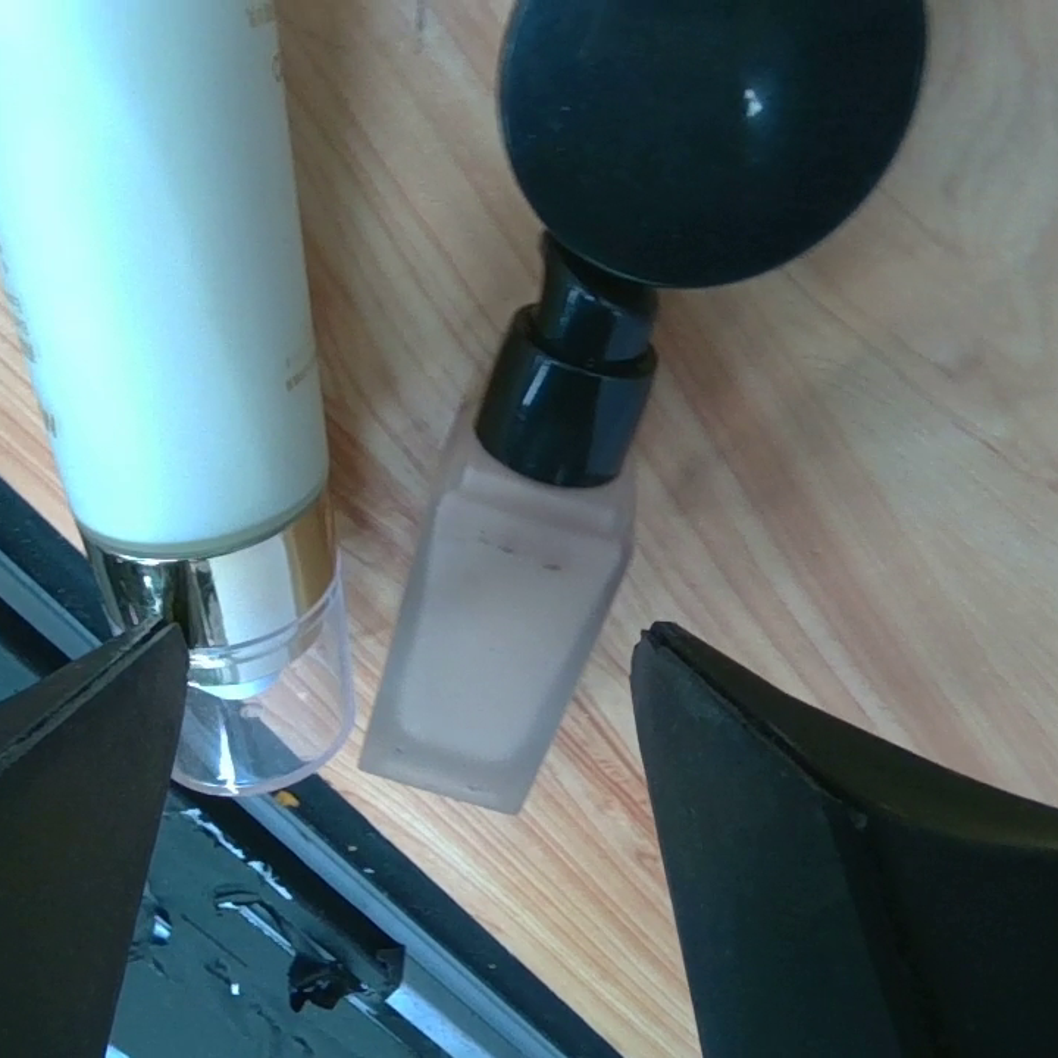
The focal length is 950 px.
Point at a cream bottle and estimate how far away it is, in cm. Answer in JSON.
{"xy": [115, 93], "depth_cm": 10.7}
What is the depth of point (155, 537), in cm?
13.9
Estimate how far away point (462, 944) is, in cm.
26.3
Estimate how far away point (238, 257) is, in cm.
12.3
